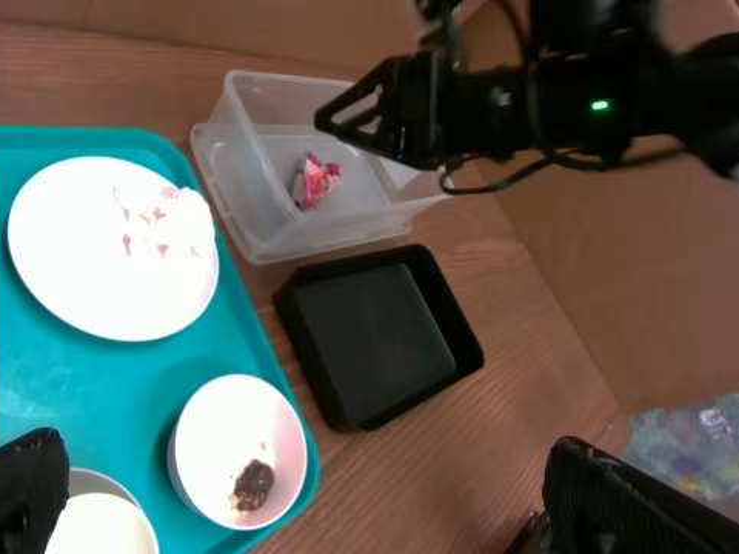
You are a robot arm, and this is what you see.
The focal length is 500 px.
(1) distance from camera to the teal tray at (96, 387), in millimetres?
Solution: 401 millimetres
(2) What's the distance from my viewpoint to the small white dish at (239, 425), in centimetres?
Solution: 44.6 centimetres
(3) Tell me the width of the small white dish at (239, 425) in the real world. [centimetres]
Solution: 12.1 centimetres
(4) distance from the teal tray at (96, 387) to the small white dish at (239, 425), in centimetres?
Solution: 12.6 centimetres
